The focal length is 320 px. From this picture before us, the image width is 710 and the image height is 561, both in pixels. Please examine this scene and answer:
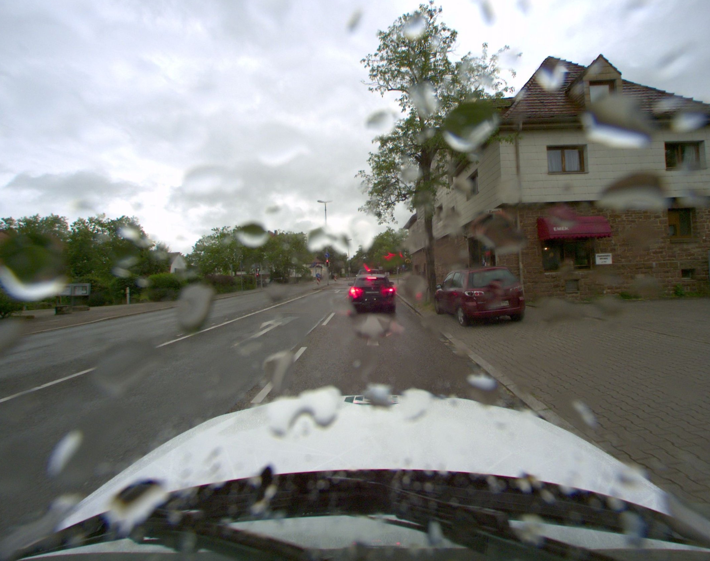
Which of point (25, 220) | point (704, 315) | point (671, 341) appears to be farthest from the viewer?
point (25, 220)

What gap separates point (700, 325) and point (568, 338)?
115 inches

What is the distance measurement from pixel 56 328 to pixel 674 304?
21437 mm

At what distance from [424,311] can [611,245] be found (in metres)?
7.89

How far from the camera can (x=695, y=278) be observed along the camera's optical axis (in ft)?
39.6

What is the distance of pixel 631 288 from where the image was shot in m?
12.0

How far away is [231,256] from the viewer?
5899 cm

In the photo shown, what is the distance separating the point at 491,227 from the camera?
40.5 ft

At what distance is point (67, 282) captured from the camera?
2461 cm

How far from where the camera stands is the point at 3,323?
1364cm

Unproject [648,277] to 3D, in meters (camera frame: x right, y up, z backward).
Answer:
(11.31, 0.09, -12.07)

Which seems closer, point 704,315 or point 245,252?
point 704,315

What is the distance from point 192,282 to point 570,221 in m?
27.4

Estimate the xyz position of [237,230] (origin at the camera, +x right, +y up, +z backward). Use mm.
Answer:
(-23122, 9705, -64405)

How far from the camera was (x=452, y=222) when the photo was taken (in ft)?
62.1

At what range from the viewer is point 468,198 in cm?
1584

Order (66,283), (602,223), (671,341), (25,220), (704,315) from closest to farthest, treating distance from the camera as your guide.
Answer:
(671,341) < (704,315) < (602,223) < (66,283) < (25,220)

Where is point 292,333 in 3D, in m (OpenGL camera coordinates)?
(-1.59, -1.35, -8.44)

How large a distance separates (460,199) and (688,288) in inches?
387

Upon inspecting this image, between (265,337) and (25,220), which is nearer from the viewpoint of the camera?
(265,337)

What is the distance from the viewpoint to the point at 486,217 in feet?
40.5

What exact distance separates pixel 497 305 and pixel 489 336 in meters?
0.92
